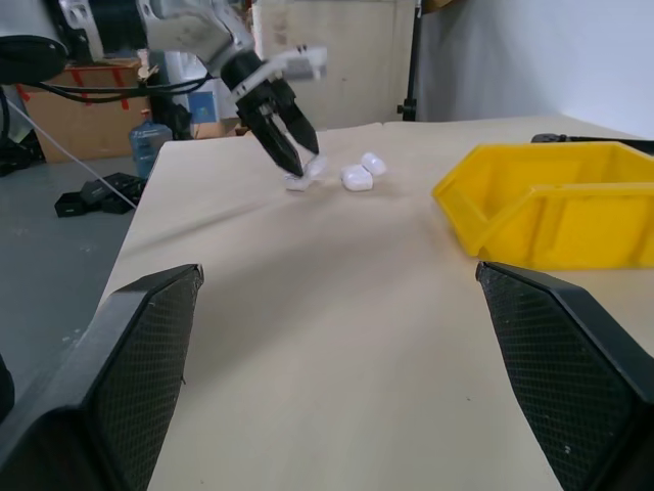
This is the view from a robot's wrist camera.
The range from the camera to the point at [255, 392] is 24 cm.
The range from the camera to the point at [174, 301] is 8 cm.
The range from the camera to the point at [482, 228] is 33 cm.
